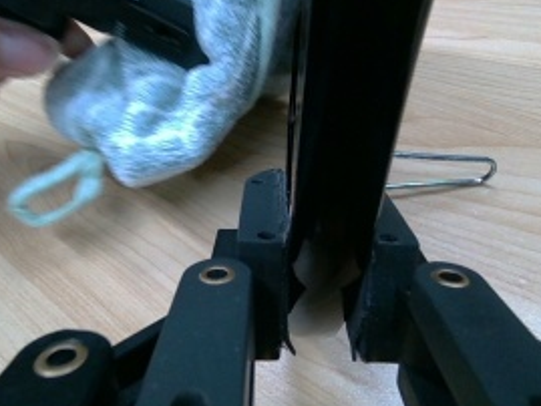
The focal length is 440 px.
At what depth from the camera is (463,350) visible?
5.6cm

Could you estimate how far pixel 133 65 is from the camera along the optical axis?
0.16 metres

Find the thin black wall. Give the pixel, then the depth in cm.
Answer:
(361, 75), 5.7 cm

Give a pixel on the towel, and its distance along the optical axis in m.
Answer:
(179, 95), 0.165 m

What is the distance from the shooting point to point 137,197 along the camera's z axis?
0.21 m

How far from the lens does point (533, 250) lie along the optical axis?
0.508 ft

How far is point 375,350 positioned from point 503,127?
0.542 ft

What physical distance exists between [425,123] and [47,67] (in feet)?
0.56

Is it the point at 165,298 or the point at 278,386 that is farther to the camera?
the point at 165,298

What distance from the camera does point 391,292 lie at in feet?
0.26

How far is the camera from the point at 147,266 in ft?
0.58

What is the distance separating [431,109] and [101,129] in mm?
159

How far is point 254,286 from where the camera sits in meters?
0.08

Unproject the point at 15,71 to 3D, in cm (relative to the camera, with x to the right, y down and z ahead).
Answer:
(-9.2, -4.7, 15.5)

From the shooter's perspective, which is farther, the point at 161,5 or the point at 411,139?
the point at 411,139

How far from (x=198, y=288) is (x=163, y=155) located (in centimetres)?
10.2

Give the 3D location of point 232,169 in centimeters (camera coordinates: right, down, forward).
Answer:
(-1.9, -1.6, 21.3)

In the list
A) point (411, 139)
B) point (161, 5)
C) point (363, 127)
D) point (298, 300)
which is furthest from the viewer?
point (411, 139)

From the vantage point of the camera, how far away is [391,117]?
0.06m
